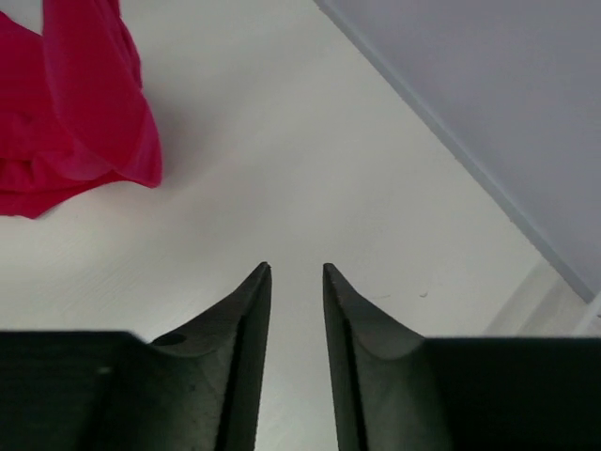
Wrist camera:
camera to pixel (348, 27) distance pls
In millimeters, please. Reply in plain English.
Looking through the camera, pixel (348, 27) is about 597 mm away.
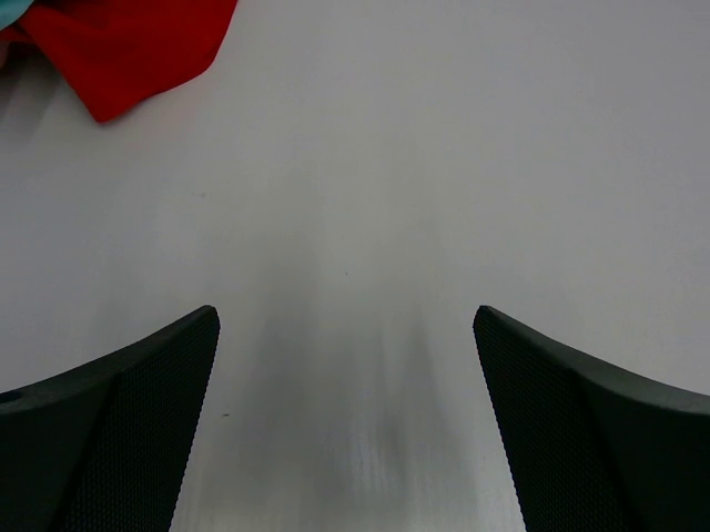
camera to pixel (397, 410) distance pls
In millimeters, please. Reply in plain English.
Looking through the camera, pixel (397, 410) is about 188 mm away.
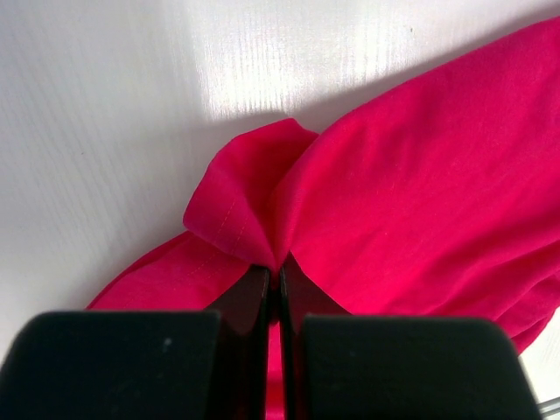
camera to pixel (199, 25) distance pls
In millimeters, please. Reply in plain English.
Looking through the camera, pixel (199, 25) is about 136 mm away.
